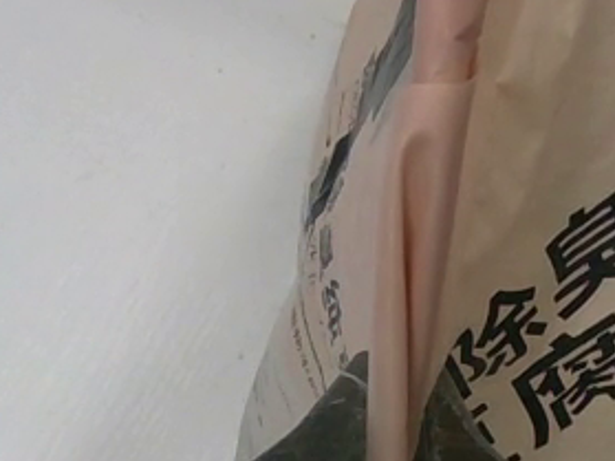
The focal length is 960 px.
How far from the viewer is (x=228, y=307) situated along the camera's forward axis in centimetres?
38.7

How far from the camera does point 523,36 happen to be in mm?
133

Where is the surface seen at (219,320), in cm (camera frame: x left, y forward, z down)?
(3.3, 38.6, 3.6)

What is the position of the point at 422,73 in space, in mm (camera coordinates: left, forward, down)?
(-12, 94, -15)

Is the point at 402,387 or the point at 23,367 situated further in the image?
the point at 23,367

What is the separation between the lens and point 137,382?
1.257 feet

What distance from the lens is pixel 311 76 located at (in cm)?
41.3

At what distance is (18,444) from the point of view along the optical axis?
38.3 centimetres

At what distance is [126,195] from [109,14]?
0.086 meters

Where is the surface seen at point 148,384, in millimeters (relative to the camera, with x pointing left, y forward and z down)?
(60, 382, 60)

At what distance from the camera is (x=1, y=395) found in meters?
0.390

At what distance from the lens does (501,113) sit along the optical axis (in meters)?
0.134

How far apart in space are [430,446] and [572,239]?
8.2cm

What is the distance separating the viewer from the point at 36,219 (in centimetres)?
41.2

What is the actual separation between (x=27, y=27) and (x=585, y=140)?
1.108ft

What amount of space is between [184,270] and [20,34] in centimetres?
13.4

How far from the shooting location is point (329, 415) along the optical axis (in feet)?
0.368

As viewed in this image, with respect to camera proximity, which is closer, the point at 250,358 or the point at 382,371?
the point at 382,371

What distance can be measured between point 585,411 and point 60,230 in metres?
0.269

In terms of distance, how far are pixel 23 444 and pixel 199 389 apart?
0.231 ft
